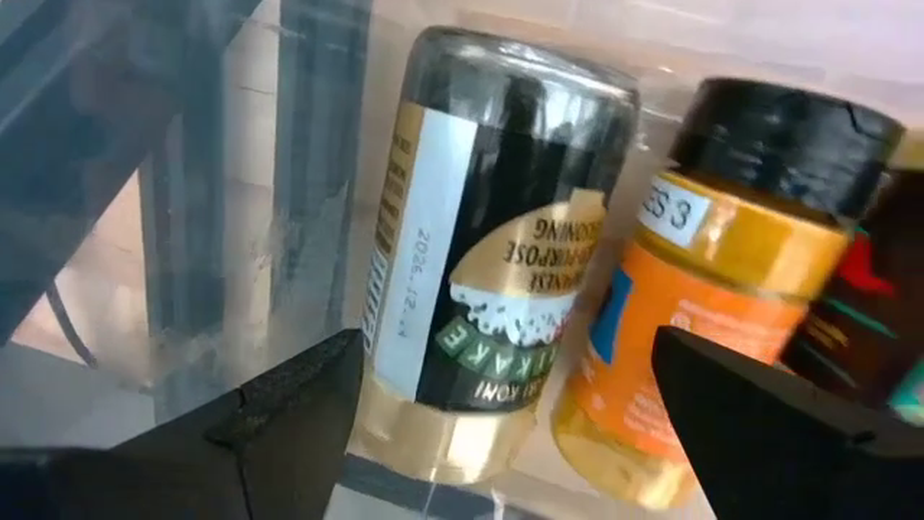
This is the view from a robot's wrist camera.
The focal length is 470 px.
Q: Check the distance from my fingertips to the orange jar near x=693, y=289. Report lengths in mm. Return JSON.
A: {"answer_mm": 46}
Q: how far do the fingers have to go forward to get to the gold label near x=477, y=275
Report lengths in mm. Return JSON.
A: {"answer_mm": 5}
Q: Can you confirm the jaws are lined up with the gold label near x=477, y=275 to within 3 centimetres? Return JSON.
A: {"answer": true}
